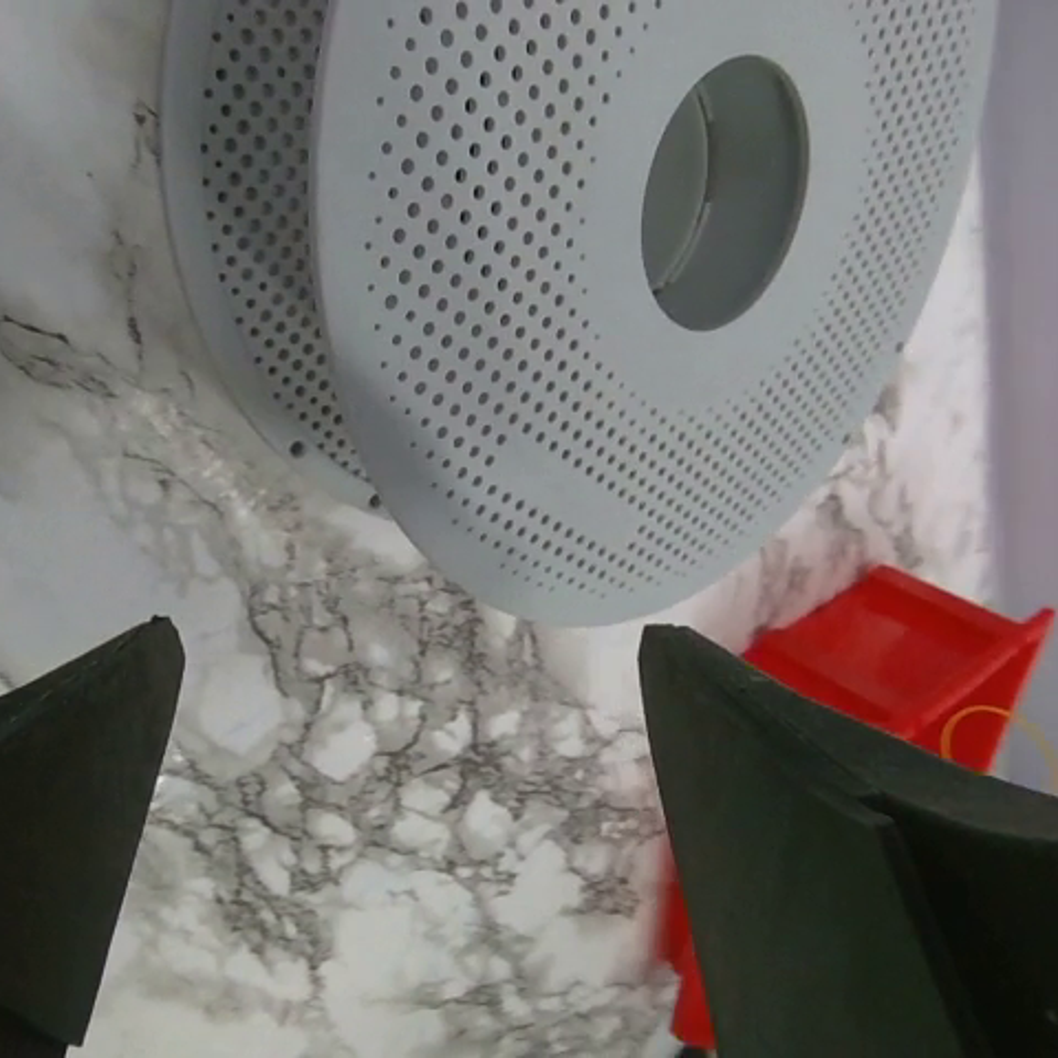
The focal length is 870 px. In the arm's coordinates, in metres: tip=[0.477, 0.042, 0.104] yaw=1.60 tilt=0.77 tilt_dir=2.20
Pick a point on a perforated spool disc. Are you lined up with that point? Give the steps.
Perforated spool disc: at (585, 439)
Where the gripper would land if it went straight down: (208, 494)
Gap right in the picture ≈ 0.055 m
Gap up in the picture ≈ 0.020 m
Picture right, in the arm's axes = (cos(yaw), sin(yaw)) = (cos(1.60), sin(1.60)) = (-0.029, 1.000)
Picture up, in the arm's axes = (-sin(yaw), cos(yaw)) = (-1.000, -0.029)
Move = gap right * picture right + gap up * picture up = 0.055 * (-0.029, 1.000) + 0.020 * (-1.000, -0.029) = (-0.022, 0.054) m
New position = tip + move = (0.477, 0.042) + (-0.022, 0.054) = (0.455, 0.096) m
Length of the move = sqrt((-0.022)^2 + 0.054^2) = 0.058 m
Lined up (within 0.02 m)? 0.058 >= 0.02, so no
